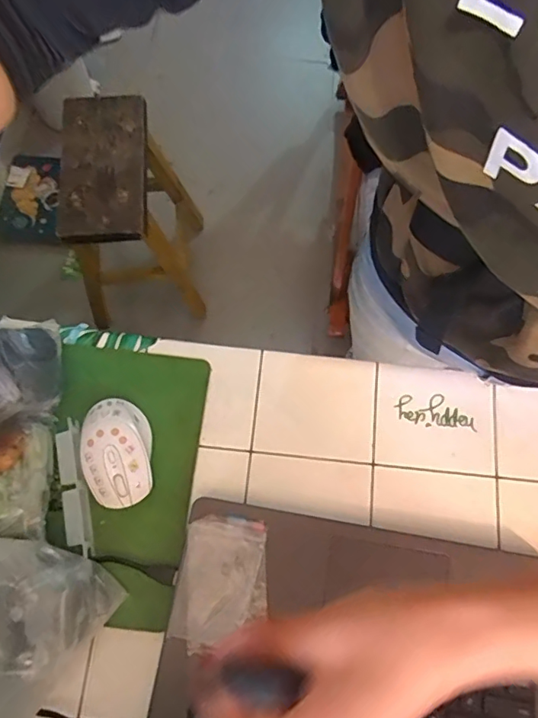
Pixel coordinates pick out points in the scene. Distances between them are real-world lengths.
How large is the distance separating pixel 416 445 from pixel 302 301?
2.678 feet

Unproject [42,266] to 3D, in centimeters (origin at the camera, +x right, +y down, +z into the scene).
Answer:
(-62.5, -25.5, 139.9)

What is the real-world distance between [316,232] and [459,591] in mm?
1229

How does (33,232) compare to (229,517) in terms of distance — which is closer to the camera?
(229,517)

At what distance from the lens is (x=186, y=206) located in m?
1.243

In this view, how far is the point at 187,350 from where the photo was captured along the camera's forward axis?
52.7 centimetres

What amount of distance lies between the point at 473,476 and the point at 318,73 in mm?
1400

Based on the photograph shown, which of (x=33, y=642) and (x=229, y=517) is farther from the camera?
(x=229, y=517)

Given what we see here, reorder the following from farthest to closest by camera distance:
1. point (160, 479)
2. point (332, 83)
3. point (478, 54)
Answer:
point (332, 83), point (160, 479), point (478, 54)

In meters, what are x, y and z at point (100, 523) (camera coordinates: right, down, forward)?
(-0.158, 0.153, 0.474)

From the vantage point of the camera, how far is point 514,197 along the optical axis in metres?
0.234

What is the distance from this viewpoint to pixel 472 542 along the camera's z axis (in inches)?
18.46

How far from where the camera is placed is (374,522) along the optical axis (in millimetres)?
479

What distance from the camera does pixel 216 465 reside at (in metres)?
0.494

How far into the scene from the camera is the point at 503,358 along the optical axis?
0.390 m

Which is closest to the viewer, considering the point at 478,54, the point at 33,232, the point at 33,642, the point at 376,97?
the point at 478,54

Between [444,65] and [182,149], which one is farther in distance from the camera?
[182,149]

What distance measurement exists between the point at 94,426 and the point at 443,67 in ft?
1.298

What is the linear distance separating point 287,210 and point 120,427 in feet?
3.550

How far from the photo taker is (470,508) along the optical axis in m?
0.483

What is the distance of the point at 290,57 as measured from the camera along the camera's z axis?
4.816ft

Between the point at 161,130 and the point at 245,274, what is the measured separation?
1.454 ft

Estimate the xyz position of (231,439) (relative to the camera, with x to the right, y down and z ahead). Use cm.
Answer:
(-3.7, 8.0, 50.3)
